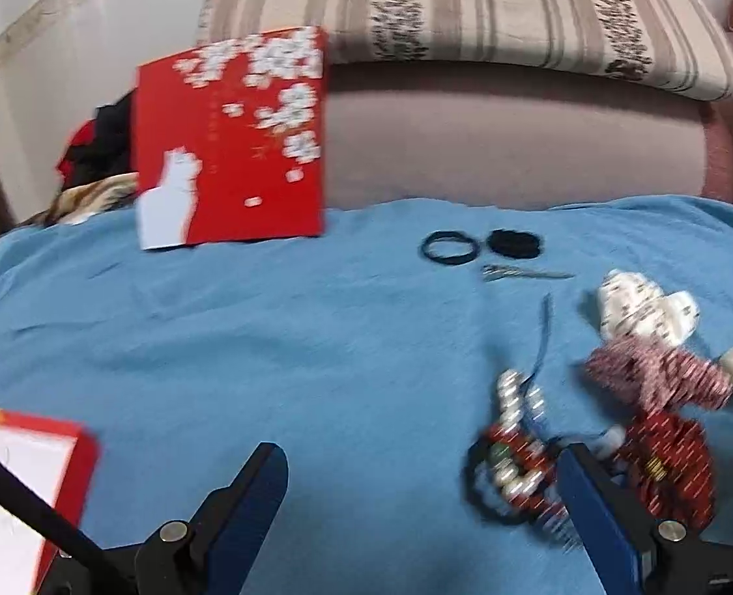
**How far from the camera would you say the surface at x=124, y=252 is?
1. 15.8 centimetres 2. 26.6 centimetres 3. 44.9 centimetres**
3

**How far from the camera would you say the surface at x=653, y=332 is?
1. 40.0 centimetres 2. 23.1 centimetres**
2

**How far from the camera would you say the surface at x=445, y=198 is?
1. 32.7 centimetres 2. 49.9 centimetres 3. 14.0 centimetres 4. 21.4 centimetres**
2

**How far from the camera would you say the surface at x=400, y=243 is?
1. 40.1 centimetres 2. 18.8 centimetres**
1

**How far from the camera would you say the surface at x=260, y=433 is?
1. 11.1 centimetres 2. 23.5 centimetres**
2

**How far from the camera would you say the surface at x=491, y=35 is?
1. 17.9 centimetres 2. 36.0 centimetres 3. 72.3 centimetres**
2

